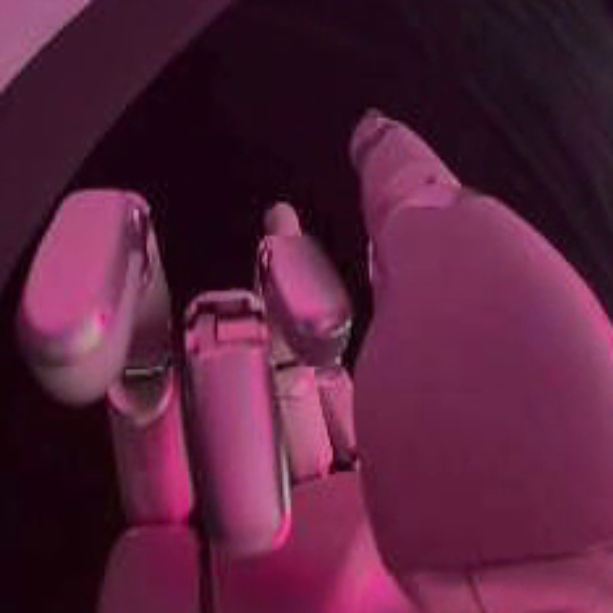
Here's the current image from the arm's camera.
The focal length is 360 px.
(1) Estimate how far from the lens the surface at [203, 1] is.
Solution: Its depth is about 10.7 in.
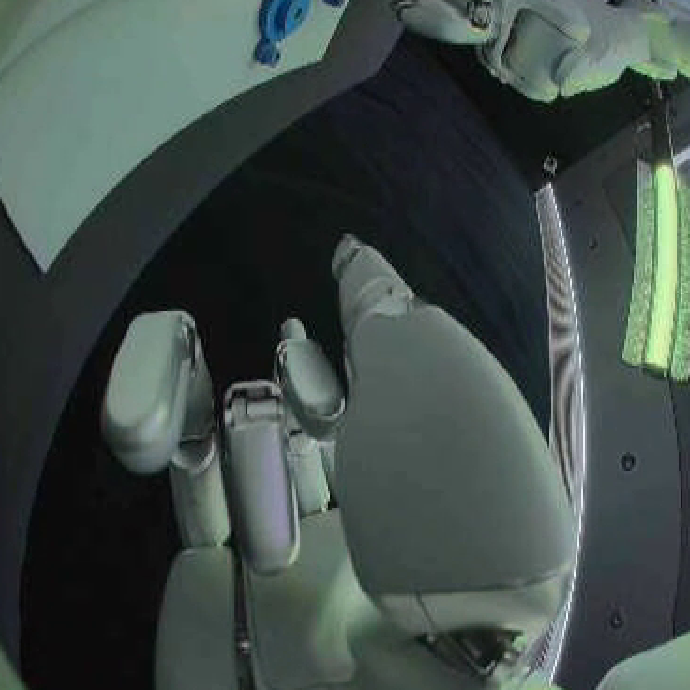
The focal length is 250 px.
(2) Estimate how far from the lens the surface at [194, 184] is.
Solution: Its depth is about 9.9 in.
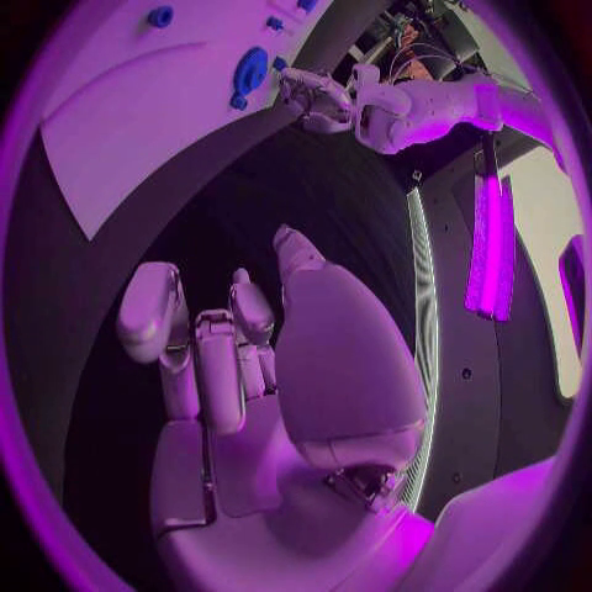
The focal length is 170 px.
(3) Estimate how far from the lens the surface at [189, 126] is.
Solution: Its depth is about 5.6 in.
